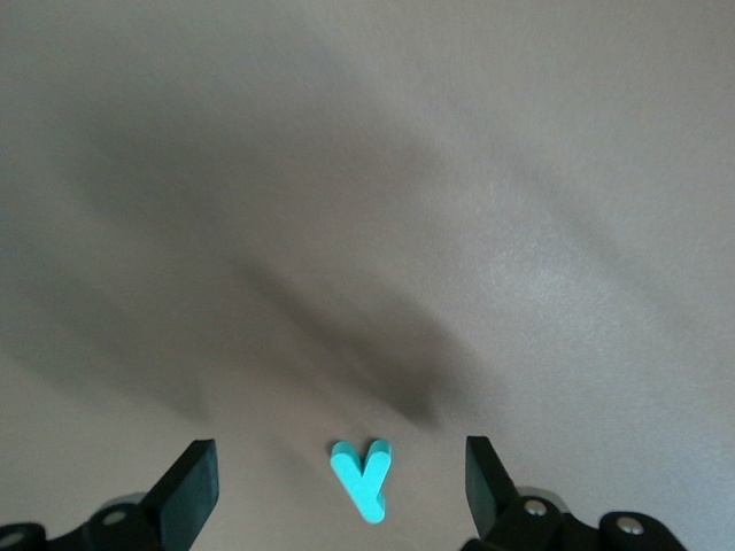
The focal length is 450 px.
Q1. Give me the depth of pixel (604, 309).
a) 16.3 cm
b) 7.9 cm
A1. a

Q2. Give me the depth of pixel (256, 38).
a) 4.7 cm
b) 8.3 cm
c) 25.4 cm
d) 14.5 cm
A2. d

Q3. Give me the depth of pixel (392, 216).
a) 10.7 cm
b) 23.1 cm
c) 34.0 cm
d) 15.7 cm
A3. d

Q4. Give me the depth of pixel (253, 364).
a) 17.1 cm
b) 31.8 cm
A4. a

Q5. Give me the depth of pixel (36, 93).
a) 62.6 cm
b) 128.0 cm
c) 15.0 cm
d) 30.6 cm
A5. c

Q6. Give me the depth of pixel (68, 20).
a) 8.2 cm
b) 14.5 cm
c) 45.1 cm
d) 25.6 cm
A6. b

